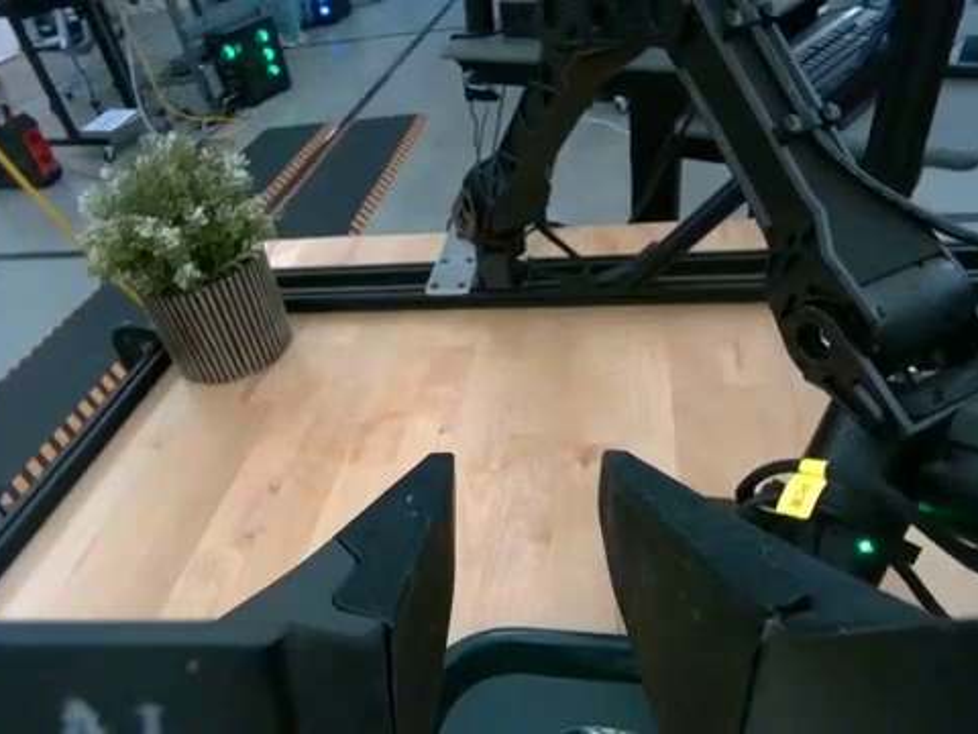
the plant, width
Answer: 0.167 m
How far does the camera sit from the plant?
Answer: 0.582 m
